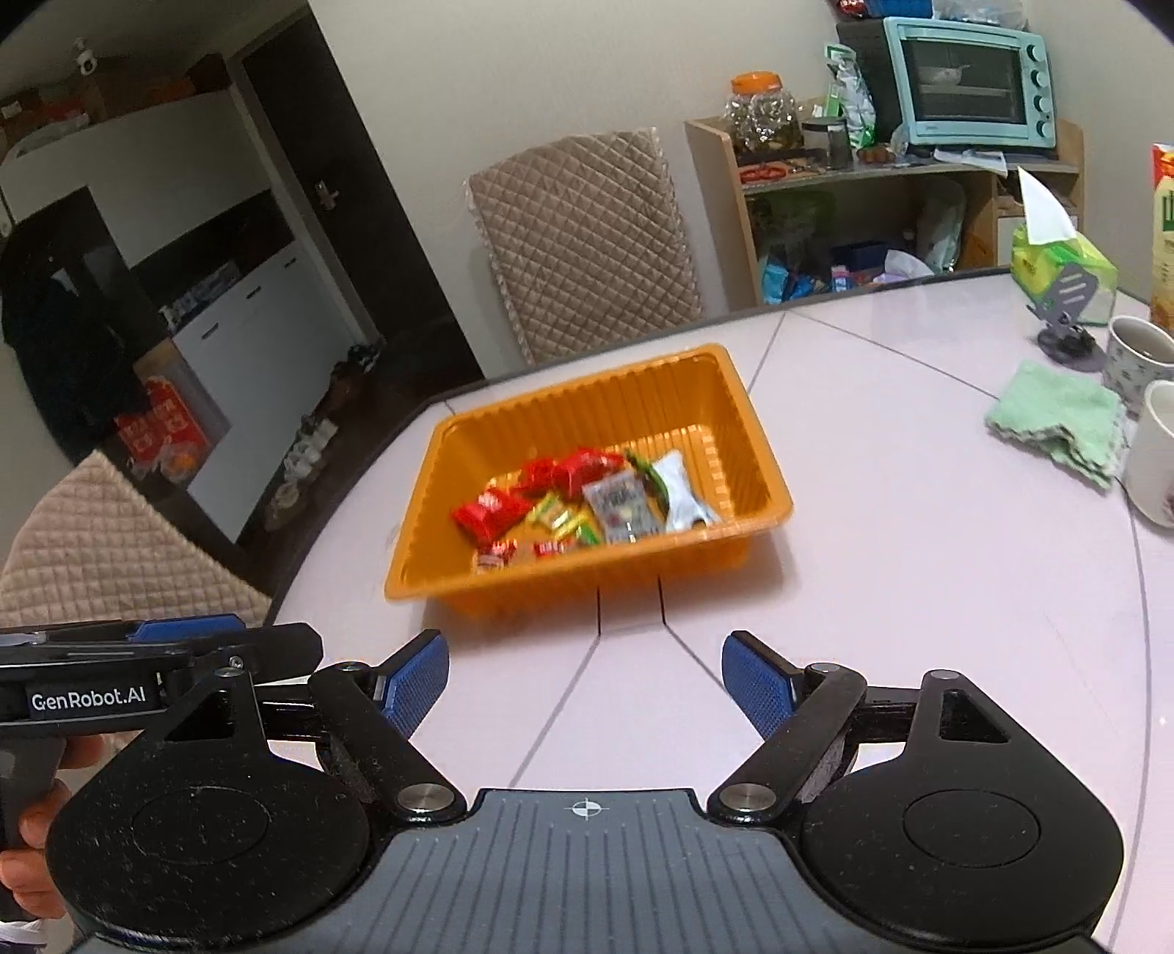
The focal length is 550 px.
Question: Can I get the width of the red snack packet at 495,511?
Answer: 3.7 centimeters.

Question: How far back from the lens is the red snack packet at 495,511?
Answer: 45.1 centimeters.

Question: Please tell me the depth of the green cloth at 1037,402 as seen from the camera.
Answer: 34.4 centimeters.

